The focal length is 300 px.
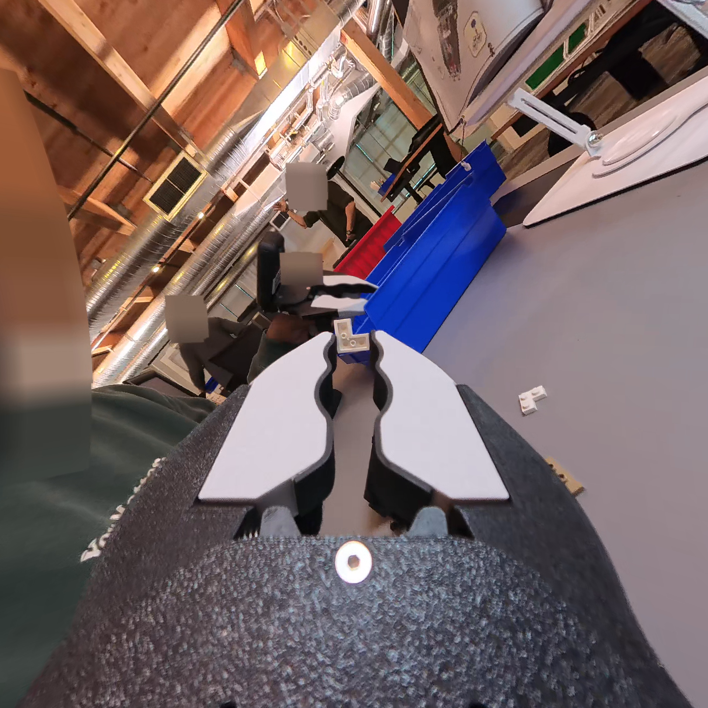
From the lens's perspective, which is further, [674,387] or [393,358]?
[674,387]

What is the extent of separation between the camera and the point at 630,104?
2.366 m

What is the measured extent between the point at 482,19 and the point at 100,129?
13.492 ft

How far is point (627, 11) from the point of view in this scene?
109.2 cm

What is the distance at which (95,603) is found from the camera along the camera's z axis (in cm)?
4.8

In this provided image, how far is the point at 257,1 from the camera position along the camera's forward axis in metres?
3.235

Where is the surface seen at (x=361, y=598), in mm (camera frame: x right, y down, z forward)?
(1, 37, 45)

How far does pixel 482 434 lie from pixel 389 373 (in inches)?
1.36

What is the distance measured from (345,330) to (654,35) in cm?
200.5

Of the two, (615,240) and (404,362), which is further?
(615,240)

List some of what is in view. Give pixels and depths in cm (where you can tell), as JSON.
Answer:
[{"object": "blue bin", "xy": [433, 268], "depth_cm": 39.9}, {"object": "table", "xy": [531, 399], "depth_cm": 19.6}, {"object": "white L-shaped lego plate", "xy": [350, 340], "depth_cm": 14.3}, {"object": "tan plate", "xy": [565, 477]}]

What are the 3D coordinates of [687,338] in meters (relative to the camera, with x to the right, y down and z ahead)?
(0.169, -0.008, 0.150)

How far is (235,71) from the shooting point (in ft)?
11.889

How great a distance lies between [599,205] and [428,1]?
10.83 inches

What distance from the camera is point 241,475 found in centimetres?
6.7

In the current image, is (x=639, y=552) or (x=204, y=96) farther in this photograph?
(x=204, y=96)

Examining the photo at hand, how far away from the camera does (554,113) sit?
368mm

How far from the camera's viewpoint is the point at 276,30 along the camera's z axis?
3.600 meters
